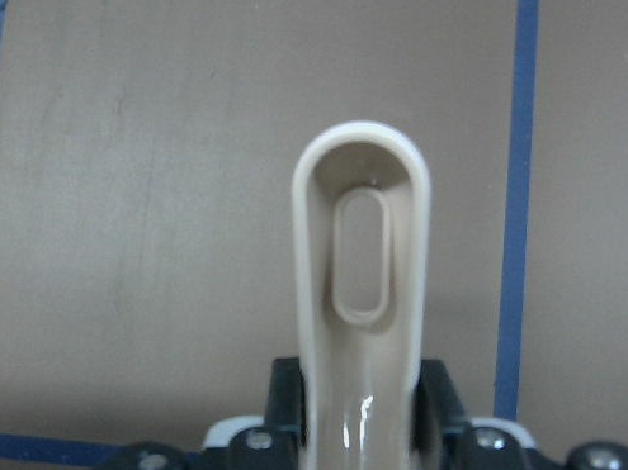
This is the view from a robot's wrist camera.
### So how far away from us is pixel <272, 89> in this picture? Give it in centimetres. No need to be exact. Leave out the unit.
27

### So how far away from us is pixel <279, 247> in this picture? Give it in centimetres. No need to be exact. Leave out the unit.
26

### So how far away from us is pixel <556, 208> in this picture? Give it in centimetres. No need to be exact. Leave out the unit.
26

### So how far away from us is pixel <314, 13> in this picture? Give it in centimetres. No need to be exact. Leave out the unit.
28

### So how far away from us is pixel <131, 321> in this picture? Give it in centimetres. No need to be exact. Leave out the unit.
25

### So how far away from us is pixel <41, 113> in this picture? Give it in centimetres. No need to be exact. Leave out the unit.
27

